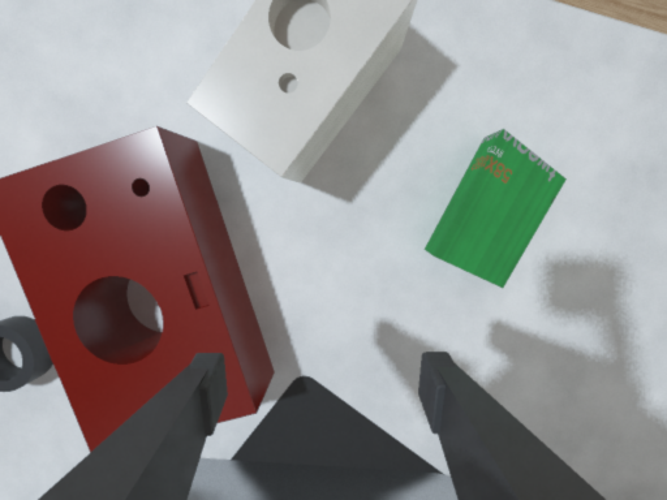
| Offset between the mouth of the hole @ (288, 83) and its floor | 6 mm |
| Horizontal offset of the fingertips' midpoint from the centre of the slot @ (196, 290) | 76 mm |
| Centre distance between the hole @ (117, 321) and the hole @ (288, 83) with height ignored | 158 mm |
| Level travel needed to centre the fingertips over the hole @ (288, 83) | 112 mm |
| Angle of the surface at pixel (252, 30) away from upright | 90° |
